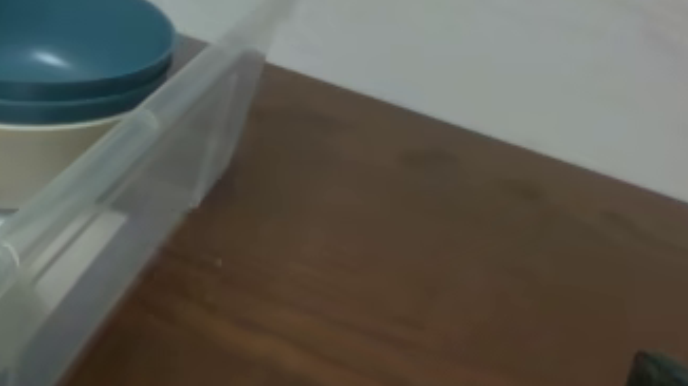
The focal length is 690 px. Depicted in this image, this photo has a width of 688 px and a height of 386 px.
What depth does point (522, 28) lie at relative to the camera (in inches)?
22.66

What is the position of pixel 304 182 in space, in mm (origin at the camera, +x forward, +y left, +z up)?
(480, 29, 8)

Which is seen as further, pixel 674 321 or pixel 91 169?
pixel 674 321

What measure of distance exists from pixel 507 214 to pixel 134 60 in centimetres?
29.4

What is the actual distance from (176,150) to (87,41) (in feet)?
0.42

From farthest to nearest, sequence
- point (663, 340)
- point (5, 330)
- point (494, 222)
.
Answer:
point (494, 222) > point (663, 340) > point (5, 330)

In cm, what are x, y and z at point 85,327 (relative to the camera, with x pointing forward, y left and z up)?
(30.5, 11.8, -6.1)

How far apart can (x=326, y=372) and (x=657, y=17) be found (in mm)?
402

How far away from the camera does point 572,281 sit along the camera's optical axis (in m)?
0.47

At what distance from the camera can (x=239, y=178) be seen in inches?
18.09

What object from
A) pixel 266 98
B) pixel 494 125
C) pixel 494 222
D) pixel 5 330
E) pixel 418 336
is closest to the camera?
pixel 5 330

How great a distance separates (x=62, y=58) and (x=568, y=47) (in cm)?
40.0

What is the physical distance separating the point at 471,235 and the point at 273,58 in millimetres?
262

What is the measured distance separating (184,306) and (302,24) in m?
0.34

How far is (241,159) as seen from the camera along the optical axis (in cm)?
48.1

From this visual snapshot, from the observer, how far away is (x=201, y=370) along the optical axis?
1.045ft

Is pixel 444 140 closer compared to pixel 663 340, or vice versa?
pixel 663 340

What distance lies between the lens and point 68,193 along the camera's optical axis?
18.2 centimetres

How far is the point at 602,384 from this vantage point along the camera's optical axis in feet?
1.29

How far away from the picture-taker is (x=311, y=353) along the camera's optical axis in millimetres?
349

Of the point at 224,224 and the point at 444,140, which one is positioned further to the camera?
the point at 444,140

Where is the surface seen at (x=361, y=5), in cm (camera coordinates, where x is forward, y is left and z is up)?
(58.9, -1.4, 16.3)

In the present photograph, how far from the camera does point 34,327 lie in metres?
0.22
